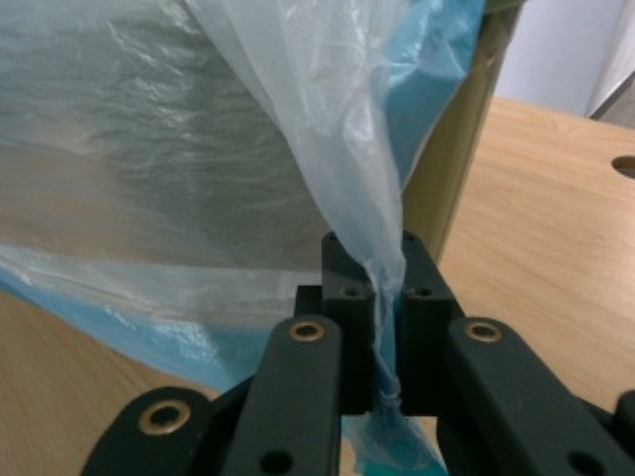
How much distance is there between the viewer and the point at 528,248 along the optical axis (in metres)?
0.318

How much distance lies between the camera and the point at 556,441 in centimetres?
4.9

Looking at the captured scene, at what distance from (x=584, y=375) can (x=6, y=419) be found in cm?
31.6

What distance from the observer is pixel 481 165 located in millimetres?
410

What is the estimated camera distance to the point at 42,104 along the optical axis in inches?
6.05

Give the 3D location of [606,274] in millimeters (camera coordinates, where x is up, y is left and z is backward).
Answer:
(-26, -202, -293)

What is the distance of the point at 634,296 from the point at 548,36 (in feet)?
5.456

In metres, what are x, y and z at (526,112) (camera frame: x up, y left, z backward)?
(0.149, -0.247, -0.499)

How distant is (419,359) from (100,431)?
214 millimetres

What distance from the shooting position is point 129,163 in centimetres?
15.9

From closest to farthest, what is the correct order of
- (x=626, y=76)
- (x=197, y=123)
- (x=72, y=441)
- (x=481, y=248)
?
(x=197, y=123) → (x=72, y=441) → (x=481, y=248) → (x=626, y=76)

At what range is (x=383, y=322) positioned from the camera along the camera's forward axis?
0.081 m

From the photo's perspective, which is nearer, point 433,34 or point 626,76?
point 433,34

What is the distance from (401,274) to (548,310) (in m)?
0.234

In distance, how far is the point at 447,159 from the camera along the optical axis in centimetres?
17.4

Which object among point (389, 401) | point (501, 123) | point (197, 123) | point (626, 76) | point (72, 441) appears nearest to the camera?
point (389, 401)

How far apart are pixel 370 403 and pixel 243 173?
9.8 cm

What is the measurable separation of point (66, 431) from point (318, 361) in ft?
0.740

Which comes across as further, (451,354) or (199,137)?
(199,137)

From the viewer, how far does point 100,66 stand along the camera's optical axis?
5.67 inches

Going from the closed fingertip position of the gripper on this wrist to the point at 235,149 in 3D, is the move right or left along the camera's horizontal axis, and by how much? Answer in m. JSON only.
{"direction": "left", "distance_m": 0.041}

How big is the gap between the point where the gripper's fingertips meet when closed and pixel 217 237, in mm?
74

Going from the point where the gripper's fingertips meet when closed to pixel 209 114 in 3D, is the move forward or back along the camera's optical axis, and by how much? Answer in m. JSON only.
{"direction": "forward", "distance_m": 0.032}

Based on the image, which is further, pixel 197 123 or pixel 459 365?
pixel 197 123

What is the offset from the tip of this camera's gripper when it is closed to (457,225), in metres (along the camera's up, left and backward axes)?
(0.017, -0.100, -0.232)

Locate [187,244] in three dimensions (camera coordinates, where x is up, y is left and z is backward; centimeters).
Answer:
(-0.3, 5.0, -16.9)

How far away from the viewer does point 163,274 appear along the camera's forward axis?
0.573 feet
